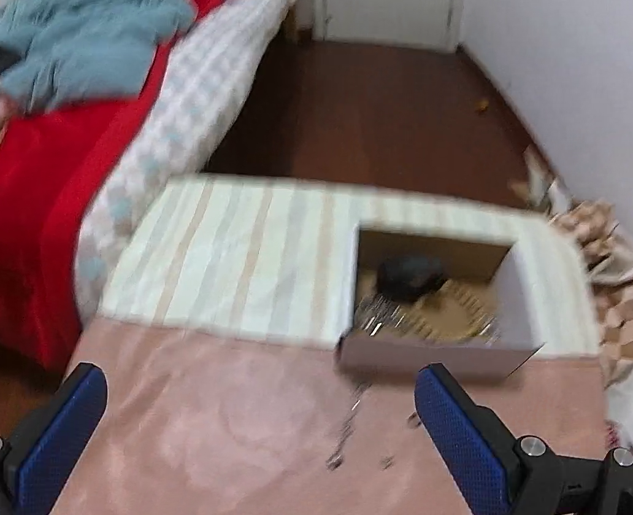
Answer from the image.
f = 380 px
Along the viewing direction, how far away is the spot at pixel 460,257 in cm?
~37 cm
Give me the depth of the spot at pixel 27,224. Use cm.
~36 cm
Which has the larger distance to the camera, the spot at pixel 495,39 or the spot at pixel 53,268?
the spot at pixel 495,39
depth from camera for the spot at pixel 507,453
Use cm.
~7 cm
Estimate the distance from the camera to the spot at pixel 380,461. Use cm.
~28 cm
